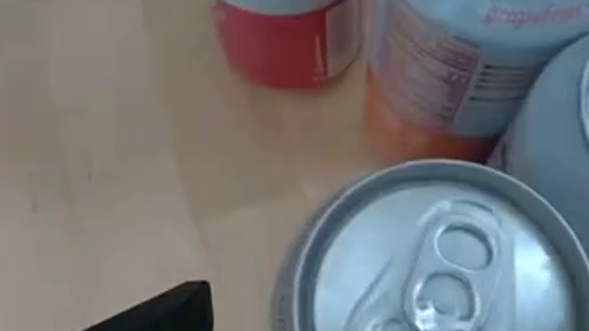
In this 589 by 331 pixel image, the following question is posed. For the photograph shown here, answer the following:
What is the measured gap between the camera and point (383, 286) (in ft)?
0.324

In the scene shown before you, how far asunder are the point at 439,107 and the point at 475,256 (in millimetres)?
73

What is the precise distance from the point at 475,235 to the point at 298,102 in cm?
15.8

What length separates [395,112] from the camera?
18.7 centimetres

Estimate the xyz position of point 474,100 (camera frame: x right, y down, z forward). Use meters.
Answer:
(0.050, -0.018, 0.156)

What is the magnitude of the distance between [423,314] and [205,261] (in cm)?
14.4

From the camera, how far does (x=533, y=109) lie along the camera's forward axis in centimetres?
12.5

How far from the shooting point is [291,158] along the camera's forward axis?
0.243 meters

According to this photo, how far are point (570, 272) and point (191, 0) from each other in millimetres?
224

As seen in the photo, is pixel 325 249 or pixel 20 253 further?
pixel 20 253

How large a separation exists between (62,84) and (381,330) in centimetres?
21.4

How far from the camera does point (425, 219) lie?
0.341ft

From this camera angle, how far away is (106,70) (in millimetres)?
265

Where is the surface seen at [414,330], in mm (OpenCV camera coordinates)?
(21, 29, 96)

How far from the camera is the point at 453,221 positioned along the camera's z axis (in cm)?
10.4

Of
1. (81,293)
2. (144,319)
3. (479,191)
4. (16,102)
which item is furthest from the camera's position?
(16,102)

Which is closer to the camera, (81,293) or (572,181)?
(572,181)

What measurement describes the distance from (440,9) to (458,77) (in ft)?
0.071

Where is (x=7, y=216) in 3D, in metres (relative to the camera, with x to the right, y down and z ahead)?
(-0.116, 0.021, 0.241)

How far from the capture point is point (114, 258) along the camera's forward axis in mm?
231

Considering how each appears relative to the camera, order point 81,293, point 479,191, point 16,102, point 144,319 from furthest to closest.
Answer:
point 16,102, point 81,293, point 479,191, point 144,319

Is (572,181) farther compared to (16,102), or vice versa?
(16,102)

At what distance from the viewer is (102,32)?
0.897 ft
